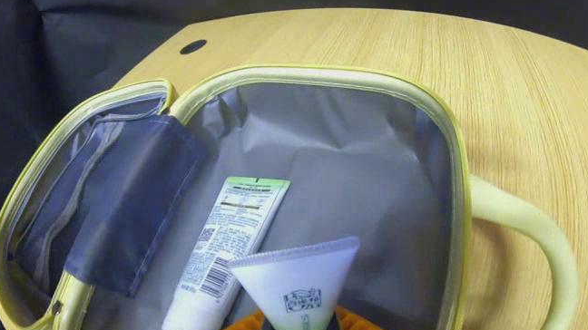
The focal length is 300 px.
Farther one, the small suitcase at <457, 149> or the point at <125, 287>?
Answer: The point at <125, 287> is more distant.
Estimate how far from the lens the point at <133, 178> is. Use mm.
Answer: About 183 mm from the camera.
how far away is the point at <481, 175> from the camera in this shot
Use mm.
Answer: Its depth is about 197 mm.
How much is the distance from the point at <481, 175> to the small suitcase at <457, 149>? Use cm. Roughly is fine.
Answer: Close to 8 cm.
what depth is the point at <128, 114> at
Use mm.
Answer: That's 286 mm.
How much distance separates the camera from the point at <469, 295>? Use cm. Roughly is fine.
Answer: 15 cm.
